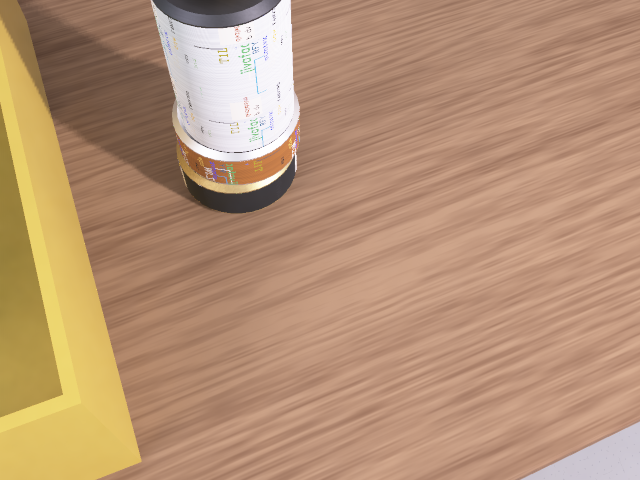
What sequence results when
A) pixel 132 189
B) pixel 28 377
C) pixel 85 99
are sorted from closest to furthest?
pixel 28 377 < pixel 132 189 < pixel 85 99

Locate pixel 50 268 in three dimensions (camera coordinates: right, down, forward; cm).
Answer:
(-13.1, 1.4, 32.7)

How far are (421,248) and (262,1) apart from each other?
0.692 ft

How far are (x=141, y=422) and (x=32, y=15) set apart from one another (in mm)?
382

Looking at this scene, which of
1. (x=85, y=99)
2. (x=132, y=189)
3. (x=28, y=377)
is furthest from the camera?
(x=85, y=99)

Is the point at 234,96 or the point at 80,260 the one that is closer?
the point at 234,96

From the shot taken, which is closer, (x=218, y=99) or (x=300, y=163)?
(x=218, y=99)

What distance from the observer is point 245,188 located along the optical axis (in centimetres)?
45.7

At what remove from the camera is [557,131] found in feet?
1.73

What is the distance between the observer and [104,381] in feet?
1.20

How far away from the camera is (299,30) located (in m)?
0.58

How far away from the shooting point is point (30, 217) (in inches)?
13.43

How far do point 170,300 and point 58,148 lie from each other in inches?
6.13

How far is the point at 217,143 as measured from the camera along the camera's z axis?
0.41m

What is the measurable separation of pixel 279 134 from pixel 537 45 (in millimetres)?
277

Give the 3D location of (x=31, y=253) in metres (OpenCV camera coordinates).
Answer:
(-0.200, 0.009, 0.464)

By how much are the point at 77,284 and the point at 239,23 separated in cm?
17.4

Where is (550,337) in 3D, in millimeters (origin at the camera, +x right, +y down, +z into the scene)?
(151, 64, 440)

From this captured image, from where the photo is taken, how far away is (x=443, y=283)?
459 millimetres

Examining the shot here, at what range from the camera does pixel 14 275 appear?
17.92 inches

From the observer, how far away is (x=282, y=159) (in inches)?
17.66

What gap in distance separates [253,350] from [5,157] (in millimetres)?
246
